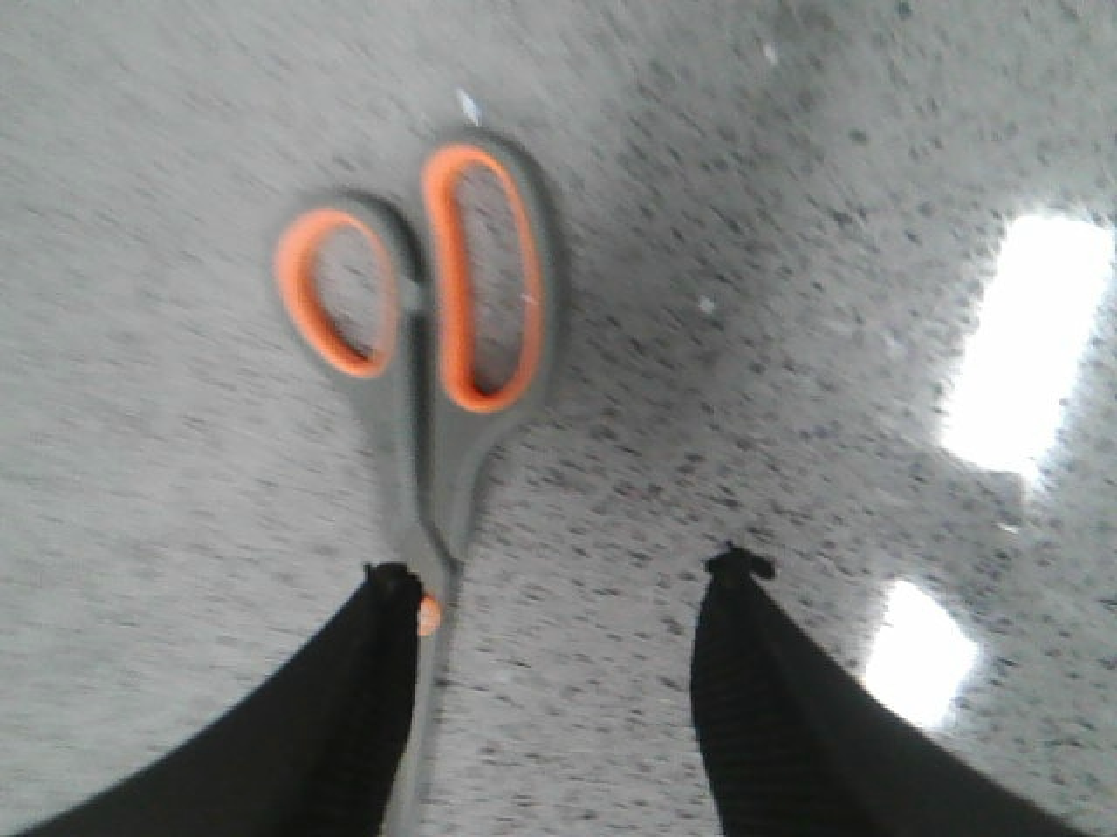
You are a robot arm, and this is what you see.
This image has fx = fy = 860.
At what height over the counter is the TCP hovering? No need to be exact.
91mm
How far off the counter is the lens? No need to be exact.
199mm
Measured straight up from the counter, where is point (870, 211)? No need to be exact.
0mm
